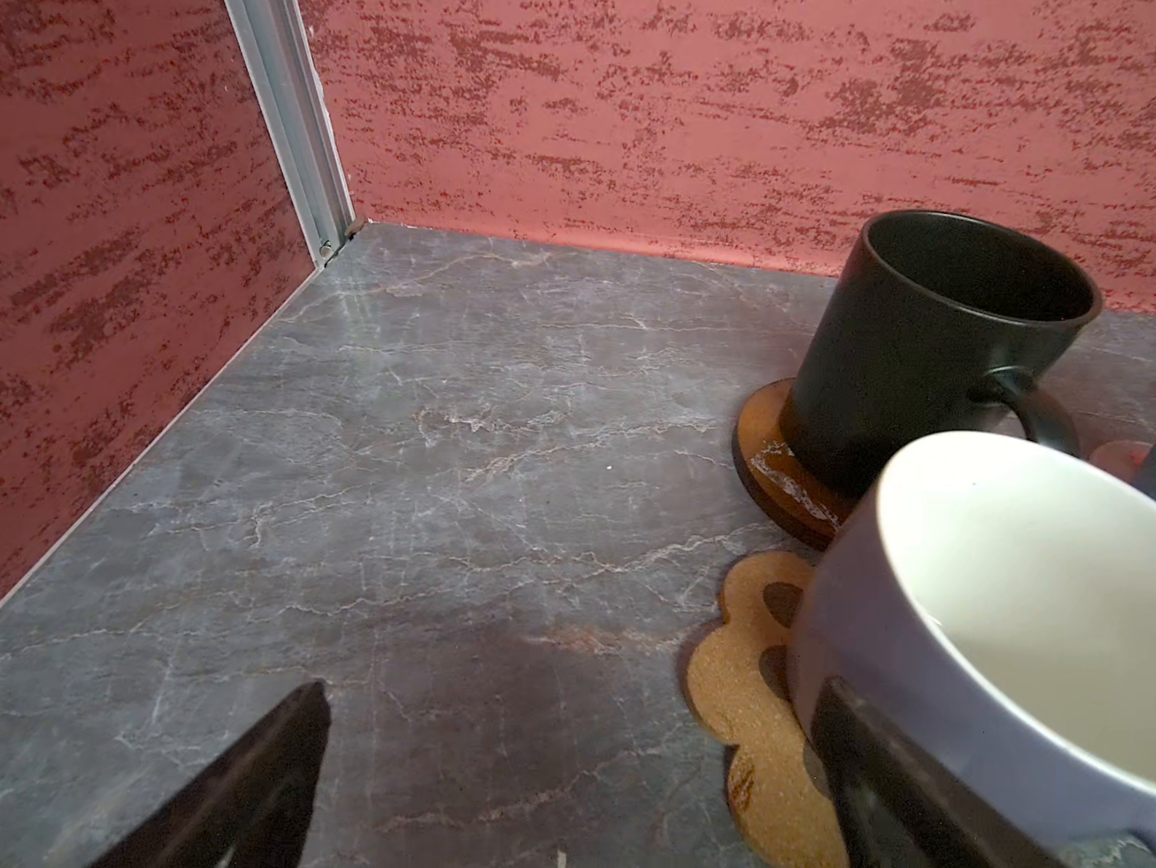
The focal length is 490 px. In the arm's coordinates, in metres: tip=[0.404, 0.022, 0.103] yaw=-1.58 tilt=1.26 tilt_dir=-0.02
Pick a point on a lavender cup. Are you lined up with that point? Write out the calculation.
Lavender cup: at (1011, 636)
Where the gripper would land, going straight down: (557, 817)
Offset right in the image ≈ 0.142 m
Offset up in the image ≈ 0.035 m
Image right, in the arm's axes = (cos(yaw), sin(yaw)) = (cos(-1.58), sin(-1.58)) = (-0.009, -1.000)
Image up, in the arm's axes = (-sin(yaw), cos(yaw)) = (1.000, -0.009)
Move = offset right · image right + offset up · image up = 0.142 · (-0.009, -1.000) + 0.035 · (1.000, -0.009) = (0.034, -0.142) m
New position = tip + move = (0.404, 0.022) + (0.034, -0.142) = (0.438, -0.120) m
Length of the move = √(0.034² + (-0.142)²) = 0.146 m
Lined up (within 0.02 m)? 0.146 ≥ 0.02, so no
